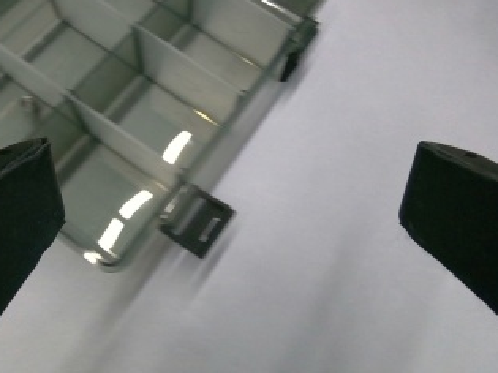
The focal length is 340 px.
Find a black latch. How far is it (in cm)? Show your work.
Pixel: (196, 215)
Opposite edges: (177, 242), (210, 196)
Size in the image = √((210 - 177)² + (242 - 196)²) = 57 px
Real size ≈ 2.6 cm
Distance = focal length · real size / size in the image = 340 · 2.6 / 57 = 15.5 cm
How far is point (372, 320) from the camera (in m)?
0.180
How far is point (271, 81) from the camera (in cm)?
21.5
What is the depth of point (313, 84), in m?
0.217
